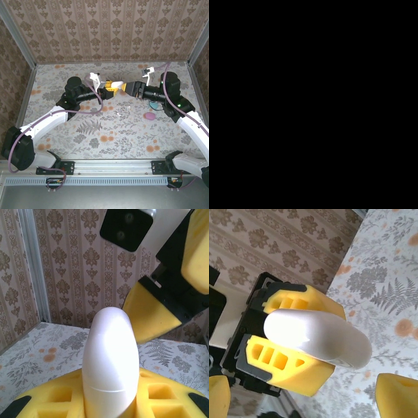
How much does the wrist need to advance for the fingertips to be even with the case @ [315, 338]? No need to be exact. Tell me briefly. 1 cm.
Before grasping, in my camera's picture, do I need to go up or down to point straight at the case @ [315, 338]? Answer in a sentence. Camera frame says up.
